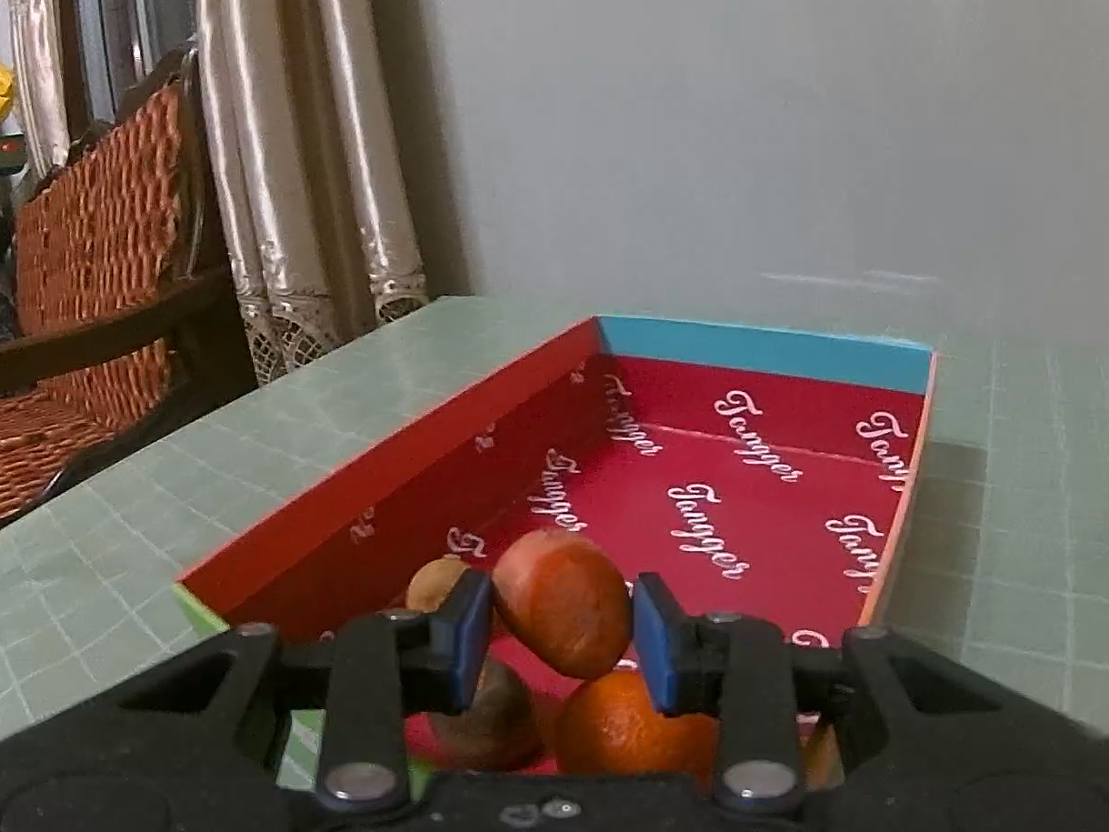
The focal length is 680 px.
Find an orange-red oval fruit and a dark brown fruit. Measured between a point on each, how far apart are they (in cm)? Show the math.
Orange-red oval fruit: at (561, 595), depth ~ 12.4 cm
Dark brown fruit: at (495, 734), depth ~ 15.5 cm
Gap in the image plane ~ 4.7 cm
Depth gap = 15.5 - 12.4 = 3.1 cm
Distance = sqrt(gap in the image plane**2 + depth gap**2) = sqrt(4.7**2 + 3.1**2) = 5.6 cm
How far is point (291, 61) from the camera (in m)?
0.571
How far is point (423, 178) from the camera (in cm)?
67.5
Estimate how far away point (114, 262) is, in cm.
85.9
